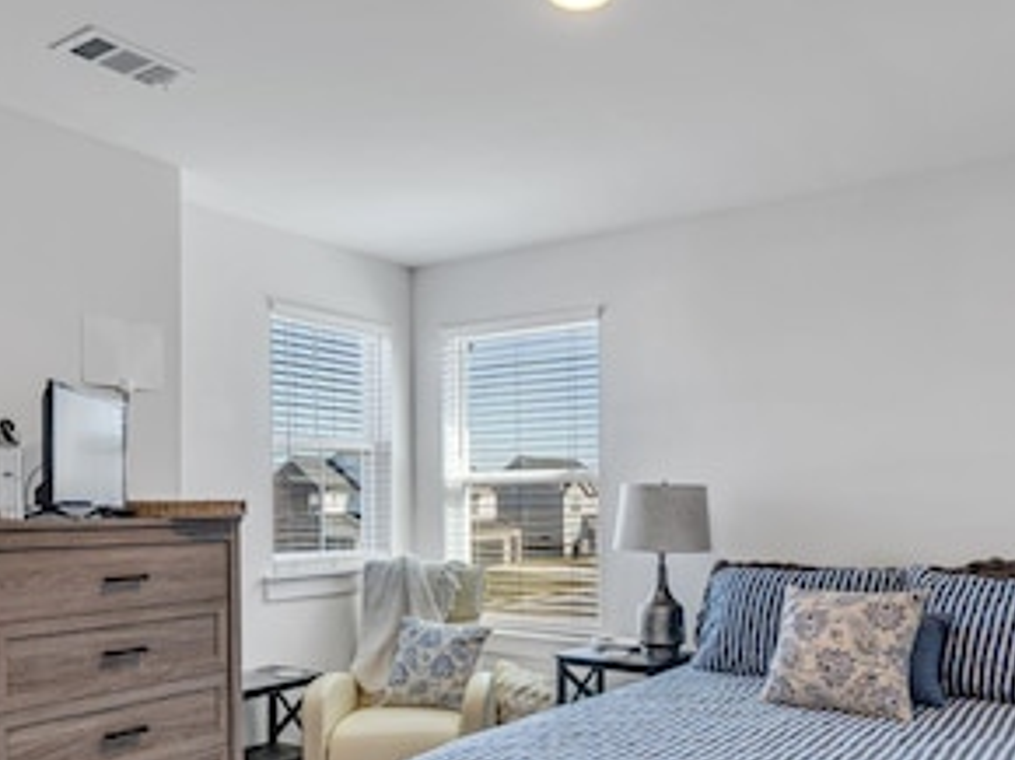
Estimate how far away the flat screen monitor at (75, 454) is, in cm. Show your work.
Edges: (81, 384), (81, 513)
Actual size: about 37.7 cm
Size in the image = 513 - 384 = 129 px
Focal length: about 1000 px
Depth = focal length * actual size / size in the image = 1000 * 37.7 / 129 = 292.2 cm
